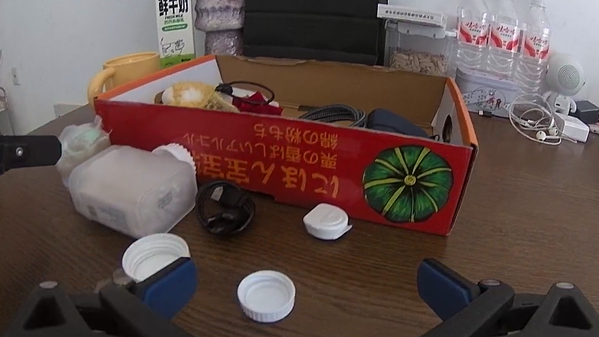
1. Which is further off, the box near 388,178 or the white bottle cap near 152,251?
the box
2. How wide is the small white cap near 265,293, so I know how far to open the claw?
0.030m
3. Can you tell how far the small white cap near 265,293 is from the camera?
0.174m
